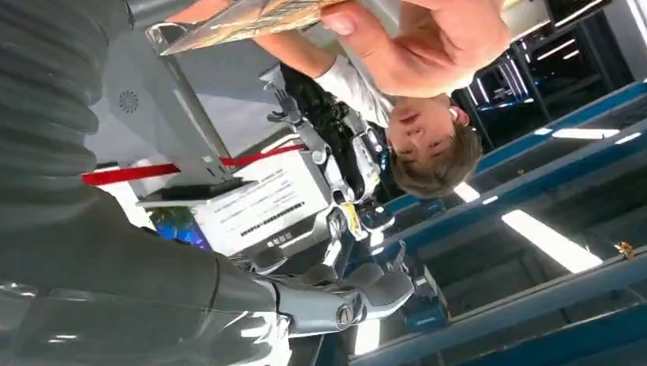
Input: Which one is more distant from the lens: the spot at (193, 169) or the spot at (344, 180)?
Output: The spot at (344, 180)
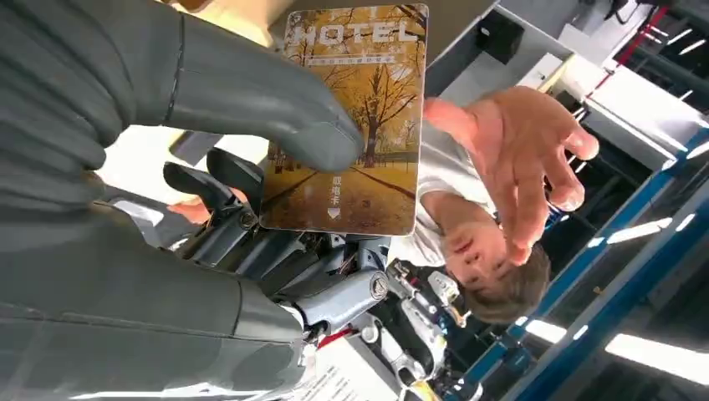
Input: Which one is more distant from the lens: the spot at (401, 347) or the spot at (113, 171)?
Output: The spot at (401, 347)
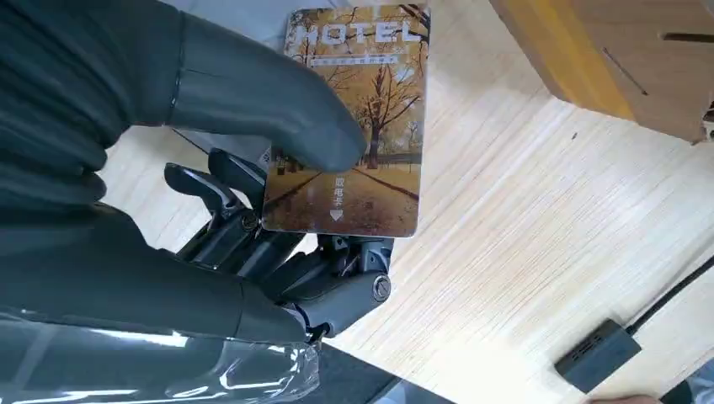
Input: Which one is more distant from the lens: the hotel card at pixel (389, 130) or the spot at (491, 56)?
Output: The spot at (491, 56)
